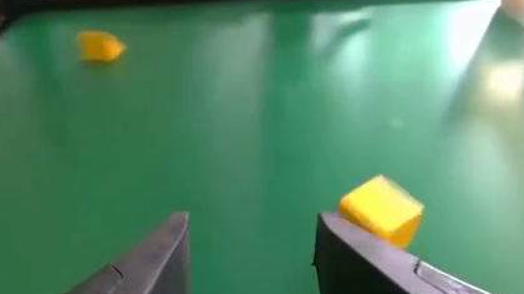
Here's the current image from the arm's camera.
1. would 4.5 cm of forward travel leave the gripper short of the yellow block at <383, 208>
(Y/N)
Y
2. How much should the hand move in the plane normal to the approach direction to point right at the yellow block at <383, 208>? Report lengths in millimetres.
right 70 mm, down 37 mm
